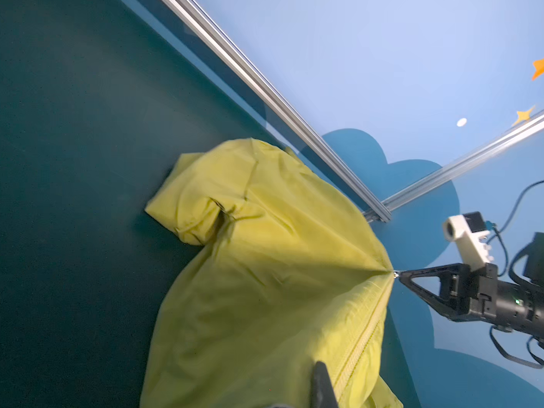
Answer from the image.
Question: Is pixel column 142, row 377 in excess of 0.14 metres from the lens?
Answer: Yes

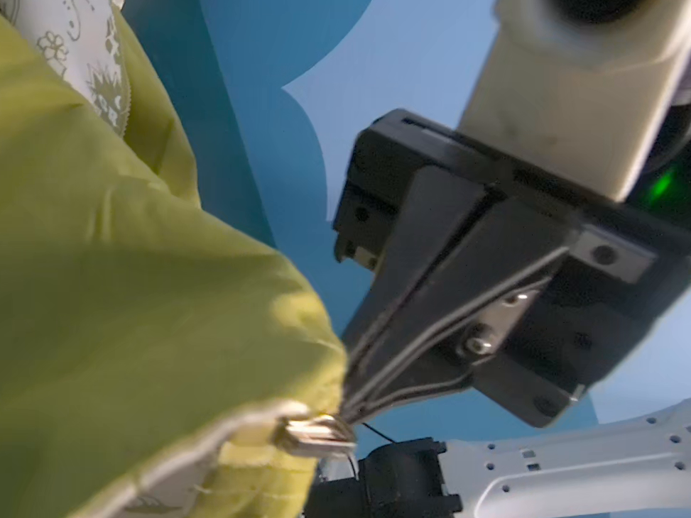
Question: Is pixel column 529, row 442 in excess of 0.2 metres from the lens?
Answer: Yes

